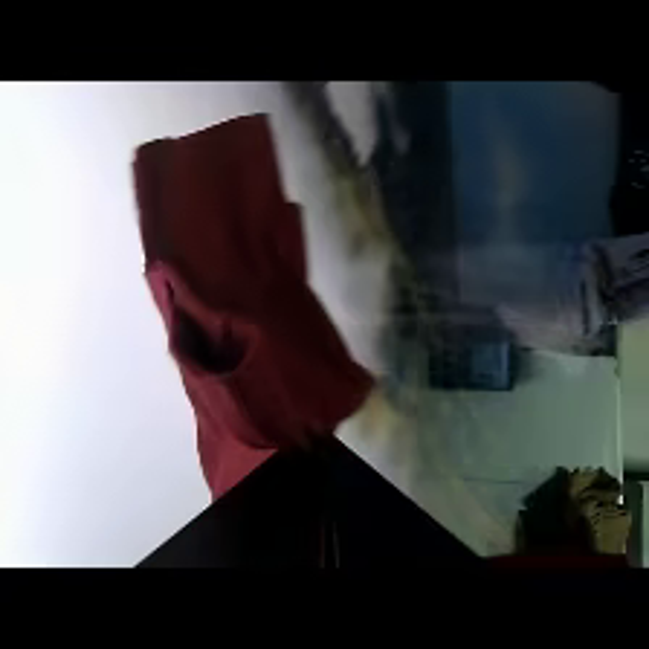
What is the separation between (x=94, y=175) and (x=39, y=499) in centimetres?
15.0

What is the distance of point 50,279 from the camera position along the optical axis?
1.023ft

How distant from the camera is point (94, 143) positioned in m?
0.324

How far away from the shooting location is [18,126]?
29.3 cm

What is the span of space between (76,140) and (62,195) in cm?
2.6

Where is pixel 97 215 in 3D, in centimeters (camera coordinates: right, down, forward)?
(-9.7, -5.6, 32.8)

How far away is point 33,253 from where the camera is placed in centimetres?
30.5

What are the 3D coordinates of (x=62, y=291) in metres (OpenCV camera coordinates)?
(-0.109, -0.020, 0.316)

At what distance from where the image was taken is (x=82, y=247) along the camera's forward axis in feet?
1.062

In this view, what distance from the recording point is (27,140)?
0.975ft

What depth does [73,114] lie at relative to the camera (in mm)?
314

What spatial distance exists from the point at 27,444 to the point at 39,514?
3.2cm

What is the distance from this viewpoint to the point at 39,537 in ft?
1.007

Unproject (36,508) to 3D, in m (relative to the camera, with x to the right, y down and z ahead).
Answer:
(-0.117, 0.076, 0.305)

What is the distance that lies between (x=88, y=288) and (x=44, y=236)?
31 mm

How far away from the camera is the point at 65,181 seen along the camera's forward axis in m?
0.314
